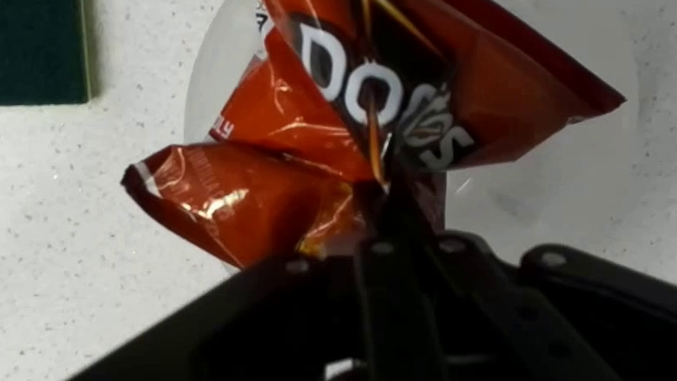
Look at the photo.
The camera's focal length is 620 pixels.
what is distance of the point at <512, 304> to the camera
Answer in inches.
4.2 in
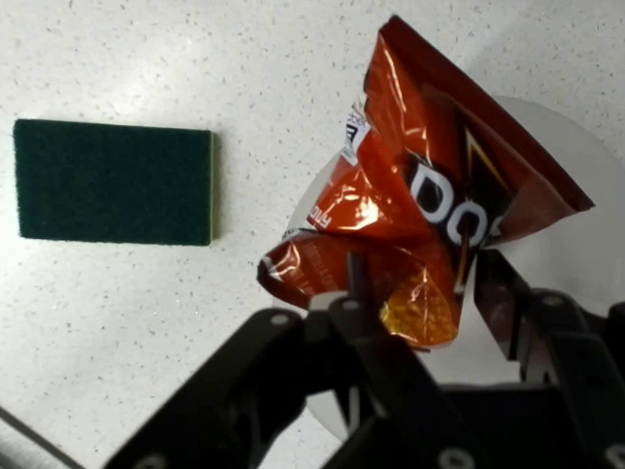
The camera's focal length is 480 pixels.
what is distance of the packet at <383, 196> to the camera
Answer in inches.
6.2 in
